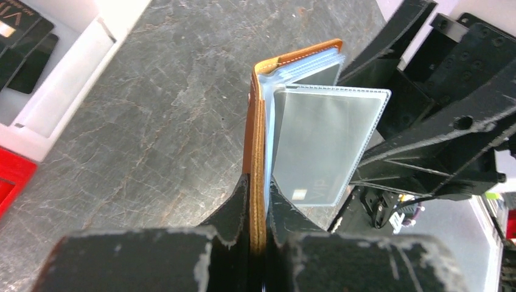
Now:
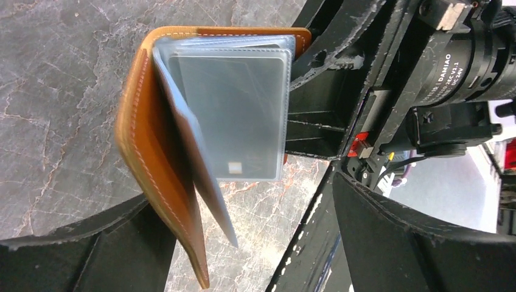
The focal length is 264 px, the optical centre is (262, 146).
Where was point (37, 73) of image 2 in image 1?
[151, 74]
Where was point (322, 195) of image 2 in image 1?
[342, 218]
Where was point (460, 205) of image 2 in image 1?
[463, 259]
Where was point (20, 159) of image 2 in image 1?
[128, 135]
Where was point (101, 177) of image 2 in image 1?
[178, 162]
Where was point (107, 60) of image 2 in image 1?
[197, 73]
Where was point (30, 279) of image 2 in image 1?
on the gripper
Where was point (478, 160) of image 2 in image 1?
[482, 220]
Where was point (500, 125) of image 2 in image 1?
[504, 175]
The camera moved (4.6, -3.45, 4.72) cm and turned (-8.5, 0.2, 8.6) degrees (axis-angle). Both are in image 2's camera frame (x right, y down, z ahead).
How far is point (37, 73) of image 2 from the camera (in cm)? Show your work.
Same point in image 1: (151, 74)
Lens distortion: small
Corrected for the turn = (151, 74) rotated by (8.5, -0.2, -8.6) degrees = (131, 49)
Shift in x = 131 - 37 = 94 px
Pixels from centre = 131 - 262 = -131 px
Depth = (focal length × move right - pixels from centre × move ahead) / shift = (264 × 4.6 - (-131) × 4.72) / 94 = (1214.4 - (-618.32)) / 94 = 1832.72 / 94 = 19.5 cm
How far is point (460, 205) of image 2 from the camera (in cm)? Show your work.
Same point in image 1: (463, 259)
Lens distortion: small
Corrected for the turn = (463, 259) rotated by (8.5, -0.2, -8.6) degrees = (464, 186)
Shift in y = 186 - 205 = -19 px
Pixels from centre = 186 - 146 = 40 px
Depth = (focal length × move down - pixels from centre × move ahead) / shift = (264 × (-3.45) - 40 × 4.72) / (-19) = (-910.8 - 188.8) / (-19) = -1099.6 / (-19) = 57.9 cm
